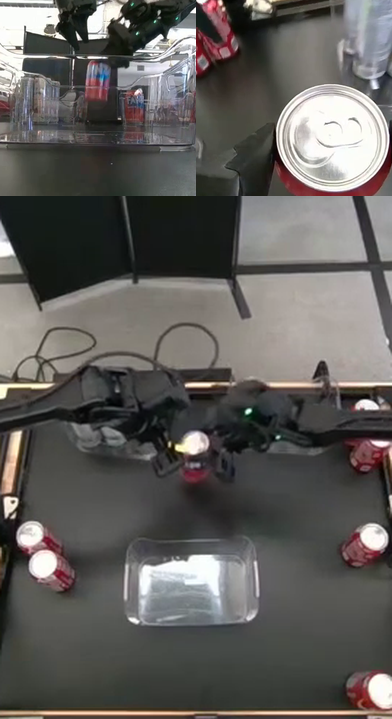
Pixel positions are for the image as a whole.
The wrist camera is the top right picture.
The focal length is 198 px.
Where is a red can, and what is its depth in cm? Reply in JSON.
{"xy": [332, 140], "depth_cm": 9.4}
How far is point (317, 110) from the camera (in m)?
0.102
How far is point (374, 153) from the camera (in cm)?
9.0
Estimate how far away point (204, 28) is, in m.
0.080
